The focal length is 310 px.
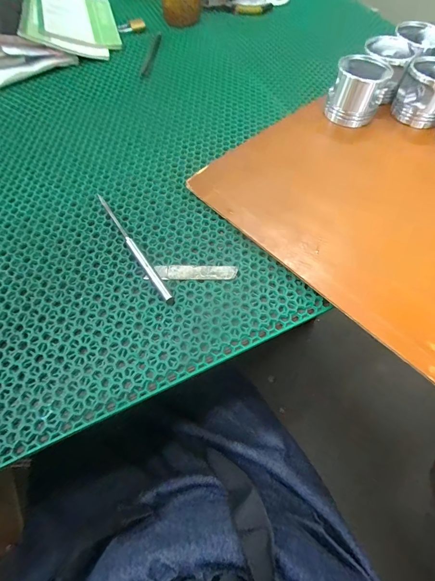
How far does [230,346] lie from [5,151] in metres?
0.430

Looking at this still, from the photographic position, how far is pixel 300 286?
0.347 metres

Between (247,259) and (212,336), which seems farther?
(247,259)

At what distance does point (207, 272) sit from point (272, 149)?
0.238 metres

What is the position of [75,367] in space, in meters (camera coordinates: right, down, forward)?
(-0.140, 0.076, 0.302)

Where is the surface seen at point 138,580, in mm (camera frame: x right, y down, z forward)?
(-68, 247, 262)

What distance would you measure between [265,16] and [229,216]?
57.5cm

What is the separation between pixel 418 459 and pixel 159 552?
34.08 inches

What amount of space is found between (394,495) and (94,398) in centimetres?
95.5

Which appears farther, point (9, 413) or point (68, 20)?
point (68, 20)

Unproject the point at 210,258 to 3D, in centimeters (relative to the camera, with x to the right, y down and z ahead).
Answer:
(-0.8, -3.8, 36.6)

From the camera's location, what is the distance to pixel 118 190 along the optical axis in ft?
1.331

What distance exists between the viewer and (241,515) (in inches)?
11.63

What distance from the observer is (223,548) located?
0.884 feet

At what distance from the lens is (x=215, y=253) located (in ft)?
1.207

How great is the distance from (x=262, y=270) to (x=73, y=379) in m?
0.229

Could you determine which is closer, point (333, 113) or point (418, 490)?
point (333, 113)

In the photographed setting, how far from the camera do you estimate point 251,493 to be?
31.3 cm

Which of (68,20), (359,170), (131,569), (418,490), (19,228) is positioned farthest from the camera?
(418,490)

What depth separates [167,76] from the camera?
541mm

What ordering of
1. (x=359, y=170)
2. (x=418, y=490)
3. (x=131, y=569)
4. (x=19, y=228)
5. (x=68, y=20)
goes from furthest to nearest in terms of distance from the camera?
(x=418, y=490) → (x=68, y=20) → (x=359, y=170) → (x=19, y=228) → (x=131, y=569)

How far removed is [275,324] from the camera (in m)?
0.328

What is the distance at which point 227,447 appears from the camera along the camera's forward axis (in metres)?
0.384
